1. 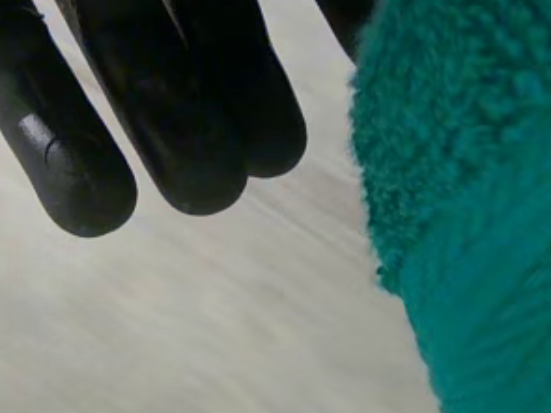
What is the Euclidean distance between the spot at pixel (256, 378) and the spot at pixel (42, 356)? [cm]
16.5 cm

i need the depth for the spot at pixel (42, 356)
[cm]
55.4 cm

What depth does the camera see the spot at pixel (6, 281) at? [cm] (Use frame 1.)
57.9 cm

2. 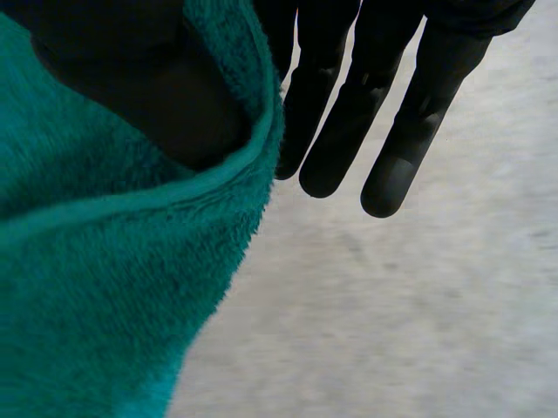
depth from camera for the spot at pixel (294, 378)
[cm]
52.8 cm

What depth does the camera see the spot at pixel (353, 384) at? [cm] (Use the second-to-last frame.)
52.6 cm

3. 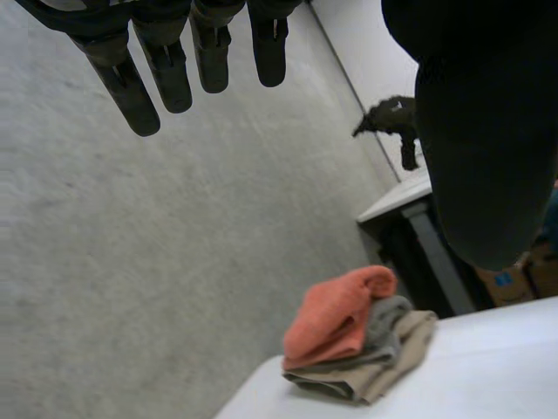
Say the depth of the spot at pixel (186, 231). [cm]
90.1 cm

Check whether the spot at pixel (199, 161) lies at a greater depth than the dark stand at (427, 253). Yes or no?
no

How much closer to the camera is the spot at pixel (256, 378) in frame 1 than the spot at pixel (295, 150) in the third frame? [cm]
99.9 cm

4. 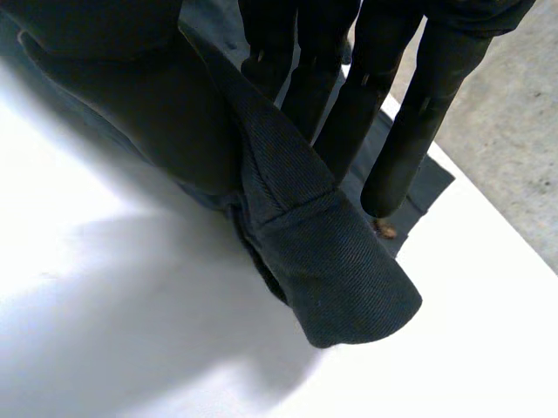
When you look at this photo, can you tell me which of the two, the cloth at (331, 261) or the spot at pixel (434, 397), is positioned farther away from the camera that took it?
the spot at pixel (434, 397)

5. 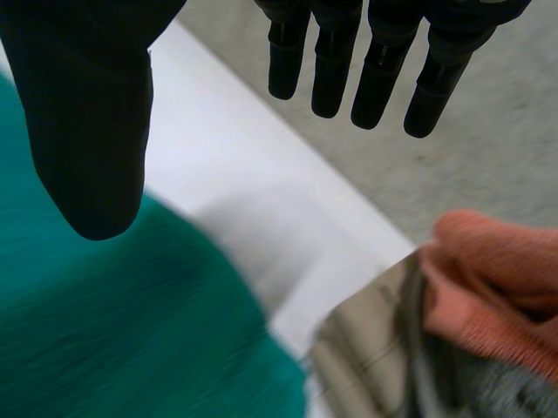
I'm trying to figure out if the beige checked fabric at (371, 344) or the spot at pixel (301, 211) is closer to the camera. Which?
the beige checked fabric at (371, 344)

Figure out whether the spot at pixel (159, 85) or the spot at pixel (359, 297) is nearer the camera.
the spot at pixel (359, 297)

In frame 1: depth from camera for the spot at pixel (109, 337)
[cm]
55.4 cm

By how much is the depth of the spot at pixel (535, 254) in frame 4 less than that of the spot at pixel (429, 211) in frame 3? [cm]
108.3 cm

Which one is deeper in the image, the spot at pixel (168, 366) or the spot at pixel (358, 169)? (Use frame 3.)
the spot at pixel (358, 169)

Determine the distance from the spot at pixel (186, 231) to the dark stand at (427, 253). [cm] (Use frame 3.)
122.6 cm

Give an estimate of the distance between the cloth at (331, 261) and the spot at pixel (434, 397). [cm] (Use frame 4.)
15.4 cm

